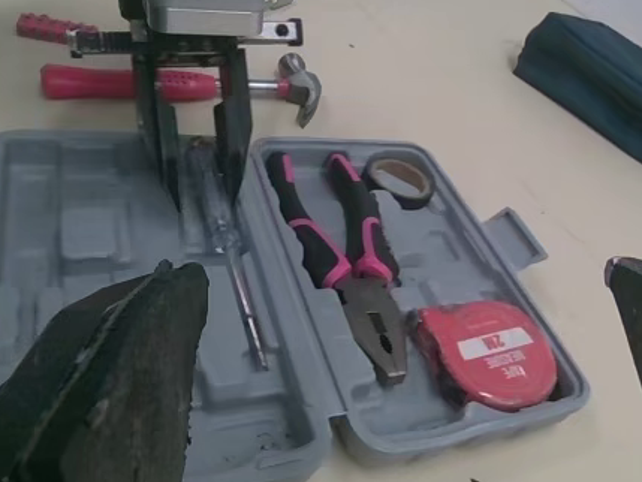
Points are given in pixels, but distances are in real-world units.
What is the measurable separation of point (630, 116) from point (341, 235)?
36.2cm

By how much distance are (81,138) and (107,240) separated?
0.235ft

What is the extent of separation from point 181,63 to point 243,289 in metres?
0.12

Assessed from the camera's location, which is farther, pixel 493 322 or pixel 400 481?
pixel 493 322

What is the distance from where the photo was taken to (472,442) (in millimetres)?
231

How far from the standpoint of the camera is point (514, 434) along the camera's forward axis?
9.65 inches

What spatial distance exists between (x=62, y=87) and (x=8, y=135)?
68 millimetres

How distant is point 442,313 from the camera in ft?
0.87

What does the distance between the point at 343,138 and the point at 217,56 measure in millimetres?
103

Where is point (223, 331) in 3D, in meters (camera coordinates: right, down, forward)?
(-0.037, 0.034, 0.230)

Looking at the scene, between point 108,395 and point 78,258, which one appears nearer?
point 108,395

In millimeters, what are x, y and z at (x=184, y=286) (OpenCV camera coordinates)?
(-21, 7, 94)

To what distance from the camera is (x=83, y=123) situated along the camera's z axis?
0.33 metres

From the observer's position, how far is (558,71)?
0.55m

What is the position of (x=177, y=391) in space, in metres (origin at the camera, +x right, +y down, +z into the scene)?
(-0.020, 0.021, 0.087)

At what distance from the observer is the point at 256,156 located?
12.53 inches

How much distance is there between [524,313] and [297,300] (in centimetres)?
11.0

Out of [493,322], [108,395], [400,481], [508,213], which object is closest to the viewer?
[108,395]

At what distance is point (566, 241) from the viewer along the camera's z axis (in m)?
0.37

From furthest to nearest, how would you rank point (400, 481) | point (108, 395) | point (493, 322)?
point (493, 322) → point (400, 481) → point (108, 395)

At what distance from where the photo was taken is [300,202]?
30.2cm

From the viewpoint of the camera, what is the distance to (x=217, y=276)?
25.2 centimetres

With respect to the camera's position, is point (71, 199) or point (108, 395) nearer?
point (108, 395)
